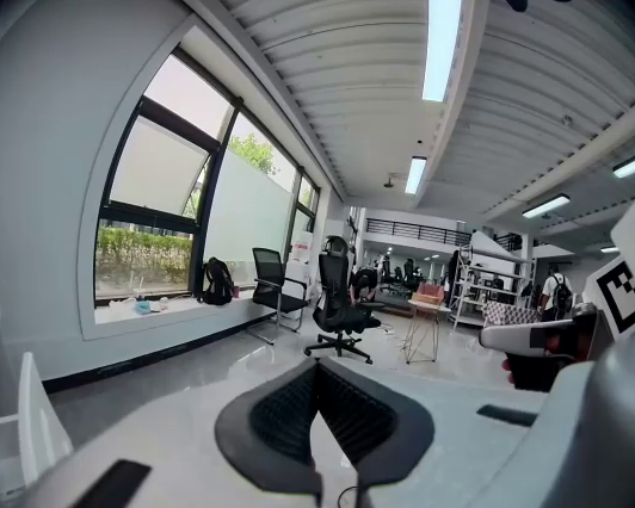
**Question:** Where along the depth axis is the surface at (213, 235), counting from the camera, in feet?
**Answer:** I'd estimate 5.7 ft.

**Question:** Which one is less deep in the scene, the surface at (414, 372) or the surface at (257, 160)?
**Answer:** Looks like the surface at (414, 372).

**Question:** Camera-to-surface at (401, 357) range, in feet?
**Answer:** That's 5.9 ft.

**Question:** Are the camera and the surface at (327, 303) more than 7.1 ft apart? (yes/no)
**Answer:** No

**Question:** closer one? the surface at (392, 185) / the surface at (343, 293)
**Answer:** The surface at (343, 293), by the look of it.

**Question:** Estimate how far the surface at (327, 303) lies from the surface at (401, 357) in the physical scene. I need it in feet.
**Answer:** It's about 4.0 ft.

